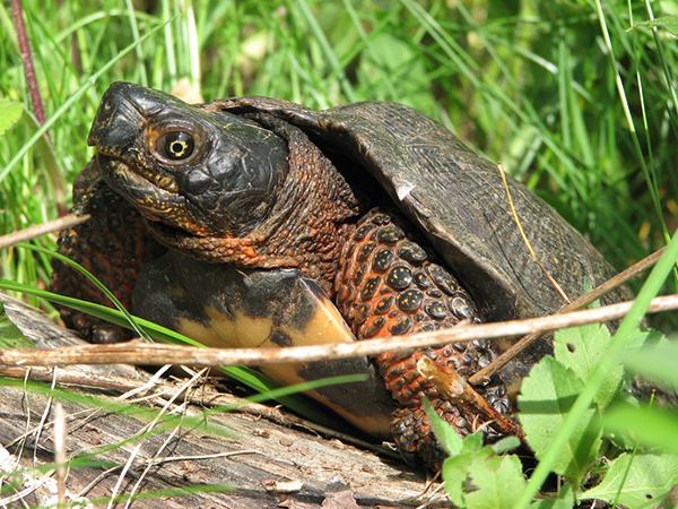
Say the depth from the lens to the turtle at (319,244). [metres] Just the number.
0.235

